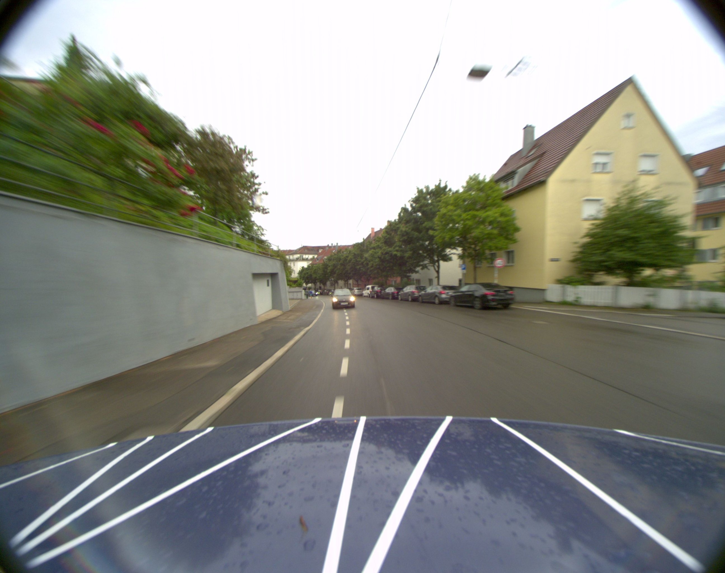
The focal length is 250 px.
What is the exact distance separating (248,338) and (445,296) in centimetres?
1351

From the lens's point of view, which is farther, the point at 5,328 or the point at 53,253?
the point at 53,253

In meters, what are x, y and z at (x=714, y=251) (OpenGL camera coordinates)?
(29.91, 3.21, -21.73)

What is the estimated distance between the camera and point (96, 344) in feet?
13.8

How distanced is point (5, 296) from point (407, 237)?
70.5ft

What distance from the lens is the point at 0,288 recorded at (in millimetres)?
3158

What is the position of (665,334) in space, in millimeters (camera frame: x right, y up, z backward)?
(8375, -1251, -7080)

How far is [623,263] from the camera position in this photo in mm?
12386

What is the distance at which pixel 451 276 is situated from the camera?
31723 millimetres

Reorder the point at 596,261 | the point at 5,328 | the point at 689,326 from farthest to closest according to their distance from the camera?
the point at 596,261
the point at 689,326
the point at 5,328

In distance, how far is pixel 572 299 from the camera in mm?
14009

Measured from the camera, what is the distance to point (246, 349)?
6847 mm

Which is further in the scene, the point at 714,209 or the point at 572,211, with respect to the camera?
the point at 714,209

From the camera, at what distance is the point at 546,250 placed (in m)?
15.4

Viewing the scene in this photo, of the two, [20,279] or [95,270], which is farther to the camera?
[95,270]

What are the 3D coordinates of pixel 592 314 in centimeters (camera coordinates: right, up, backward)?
(1024, -110, -1141)

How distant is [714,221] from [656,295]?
18.3 metres

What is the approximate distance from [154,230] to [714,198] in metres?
39.2

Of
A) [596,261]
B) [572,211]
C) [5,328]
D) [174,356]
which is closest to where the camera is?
[5,328]

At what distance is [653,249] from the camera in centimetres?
1180

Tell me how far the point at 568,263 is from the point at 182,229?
64.4 feet

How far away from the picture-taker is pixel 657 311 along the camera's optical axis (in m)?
12.6

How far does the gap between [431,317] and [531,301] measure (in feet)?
30.9
